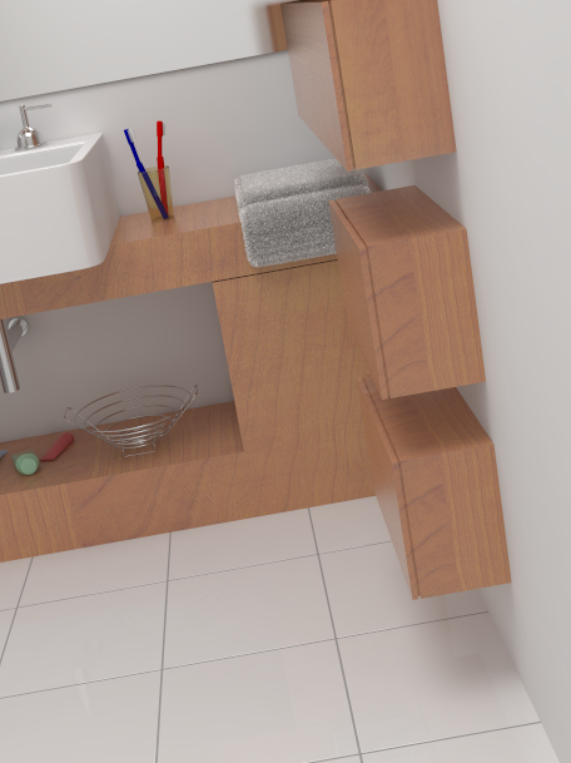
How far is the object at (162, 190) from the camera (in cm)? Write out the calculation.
Opposite edges: (154, 168), (168, 218)
Actual size ≈ 12.3 cm
Size in the image = √((168 − 154)² + (218 − 168)²) = 52 px
Focal length ≈ 1110 px
Depth = focal length × actual size / size in the image = 1110 × 12.3 / 52 = 262.6 cm
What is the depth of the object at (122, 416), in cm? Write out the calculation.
Opposite edges: (64, 416), (197, 393)
Actual size ≈ 33.3 cm
Size in the image = √((197 − 64)² + (416 − 393)²) = 135 px
Depth = focal length × actual size / size in the image = 1110 × 33.3 / 135 = 273.8 cm
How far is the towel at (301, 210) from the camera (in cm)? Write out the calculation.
Opposite edges: (238, 213), (370, 189)
Actual size ≈ 31.6 cm
Size in the image = √((370 − 238)² + (213 − 189)²) = 134 px
Depth = focal length × actual size / size in the image = 1110 × 31.6 / 134 = 261.8 cm
